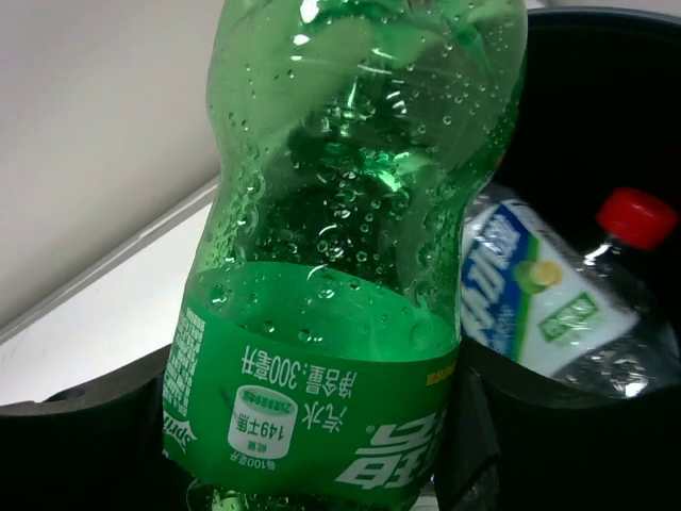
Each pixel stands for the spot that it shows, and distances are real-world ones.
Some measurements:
Point (132, 26) lies at a distance from point (197, 303) of about 0.456 metres.
The z-distance from the camera to point (645, 240) is 0.201 metres.
In camera coordinates, point (448, 319) has a depth of 0.094 metres.
The Euclidean distance from point (448, 319) to point (70, 279) measures 0.837 metres.
